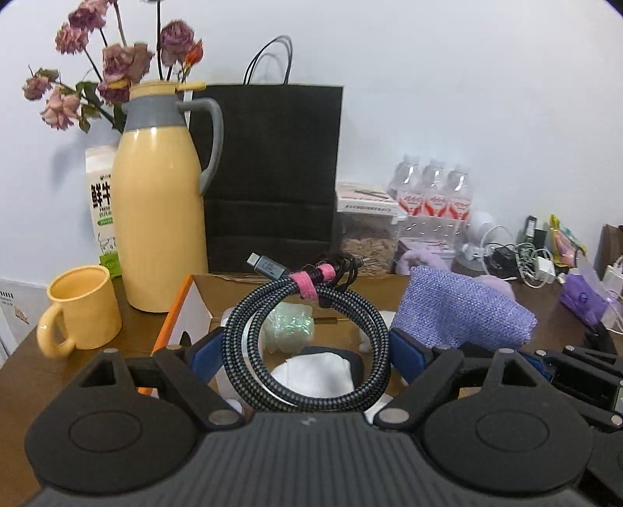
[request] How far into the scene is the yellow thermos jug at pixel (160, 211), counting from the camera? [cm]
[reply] 32.6 centimeters.
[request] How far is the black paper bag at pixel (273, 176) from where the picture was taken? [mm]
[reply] 462 millimeters.
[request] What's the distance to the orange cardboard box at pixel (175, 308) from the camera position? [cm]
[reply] 26.7 centimeters.
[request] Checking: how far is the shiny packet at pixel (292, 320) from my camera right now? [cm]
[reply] 30.4 centimeters.
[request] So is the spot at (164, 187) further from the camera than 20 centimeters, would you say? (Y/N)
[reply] Y.
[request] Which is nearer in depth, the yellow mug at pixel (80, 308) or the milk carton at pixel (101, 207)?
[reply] The yellow mug.
